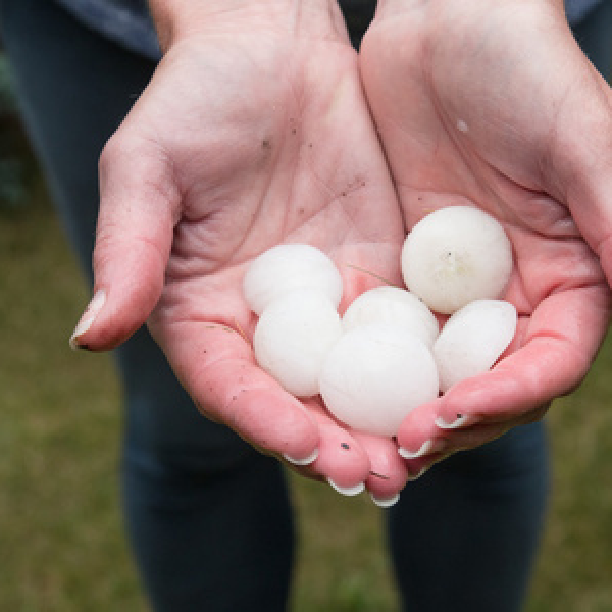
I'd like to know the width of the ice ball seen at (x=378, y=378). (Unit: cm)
~3.5 centimeters
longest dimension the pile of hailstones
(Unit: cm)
~7.9 centimeters
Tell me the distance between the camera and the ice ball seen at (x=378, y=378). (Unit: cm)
~50.0 centimeters
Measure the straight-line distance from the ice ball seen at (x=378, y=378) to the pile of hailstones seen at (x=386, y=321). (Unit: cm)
~3.4 centimeters
